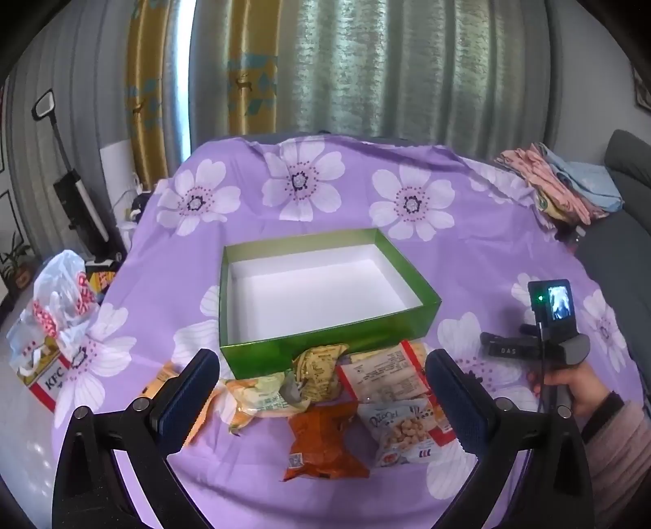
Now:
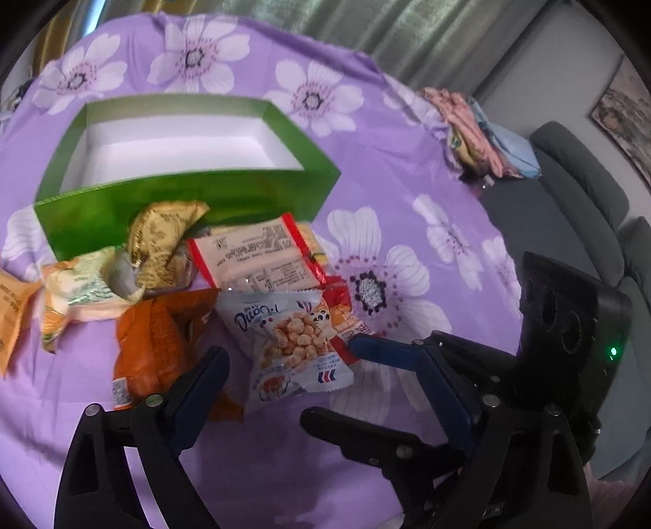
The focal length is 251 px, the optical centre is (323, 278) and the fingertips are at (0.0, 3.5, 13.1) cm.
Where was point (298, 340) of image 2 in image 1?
[407, 433]
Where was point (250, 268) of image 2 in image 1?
[380, 385]
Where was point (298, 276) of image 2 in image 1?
[412, 387]
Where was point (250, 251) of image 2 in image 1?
[379, 373]
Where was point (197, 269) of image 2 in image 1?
[344, 386]
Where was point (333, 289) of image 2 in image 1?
[436, 395]
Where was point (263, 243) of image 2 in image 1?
[388, 366]
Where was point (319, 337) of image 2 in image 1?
[421, 430]
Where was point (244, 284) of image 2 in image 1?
[376, 396]
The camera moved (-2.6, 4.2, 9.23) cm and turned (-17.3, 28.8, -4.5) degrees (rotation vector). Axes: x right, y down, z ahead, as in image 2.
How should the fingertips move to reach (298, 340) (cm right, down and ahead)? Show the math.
Same point in image 1: (407, 433)
Lens distortion: too large to triangulate
Depth ≈ 13.5 cm
Right of the camera = (x - centre x) · depth / focal length = (298 - 323) · 13.5 / 251 = -1.3 cm
Down from the camera = (y - centre y) · depth / focal length = (340 - 278) · 13.5 / 251 = 3.3 cm
From the fingertips = (right, down, depth) - fingertips = (-1.3, 3.3, 13.5) - (0.0, 3.5, 13.1) = (-1.3, -0.2, 0.4) cm
If I closed now, would that point be between the fingertips? yes
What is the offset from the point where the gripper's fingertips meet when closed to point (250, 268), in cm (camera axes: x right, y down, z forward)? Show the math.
Same point in image 1: (380, 385)
Lens distortion: too large to triangulate
Depth ≈ 17.5 cm
Right of the camera = (x - centre x) · depth / focal length = (250 - 323) · 17.5 / 251 = -5.1 cm
Down from the camera = (y - centre y) · depth / focal length = (268 - 278) · 17.5 / 251 = -0.7 cm
From the fingertips = (right, down, depth) - fingertips = (-5.1, -0.7, 17.5) - (0.0, 3.5, 13.1) = (-5.1, -4.2, 4.4) cm
If I closed now, would that point be between the fingertips? no
